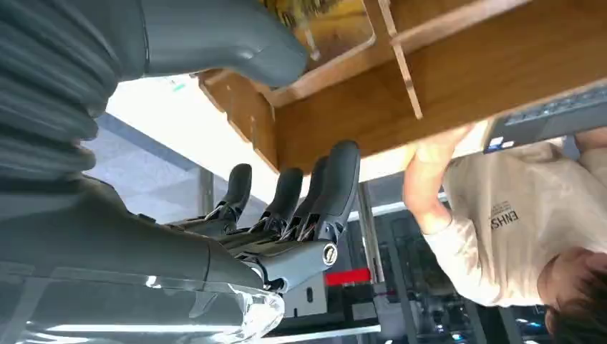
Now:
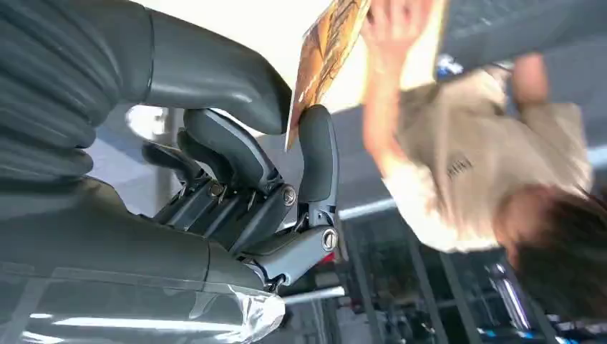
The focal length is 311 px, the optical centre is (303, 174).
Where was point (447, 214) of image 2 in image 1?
[488, 271]
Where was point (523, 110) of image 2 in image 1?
[585, 151]
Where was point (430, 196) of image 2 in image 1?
[471, 251]
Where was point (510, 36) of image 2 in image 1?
[573, 117]
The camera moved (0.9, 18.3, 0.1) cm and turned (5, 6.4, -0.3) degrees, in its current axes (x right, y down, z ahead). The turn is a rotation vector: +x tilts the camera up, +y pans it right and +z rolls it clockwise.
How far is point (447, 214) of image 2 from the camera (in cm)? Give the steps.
In image 1: (488, 271)
Lens distortion: small
With the camera's turn undone = (488, 271) rotated by (-5, -6.4, 0.3) degrees = (448, 296)
Disparity in y = 296 - 214 = 82 px
Pixels from centre = 296 - 174 = 122 px
Depth = (focal length × move down - pixels from centre × move ahead) / disparity = (311 × 18.3 - 122 × 0.1) / 82 = (5691.3 - 12.2) / 82 = 5679.1 / 82 = 69.3 cm
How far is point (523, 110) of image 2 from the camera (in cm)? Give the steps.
In image 1: (585, 151)
Lens distortion: small
With the camera's turn undone = (585, 151) rotated by (-5, -6.4, 0.3) degrees = (527, 180)
Disparity in y = 180 - 110 = 70 px
Pixels from centre = 180 - 174 = 6 px
Depth = (focal length × move down - pixels from centre × move ahead) / disparity = (311 × 18.3 - 6 × 0.1) / 70 = (5691.3 - 0.6) / 70 = 5690.7 / 70 = 81.3 cm
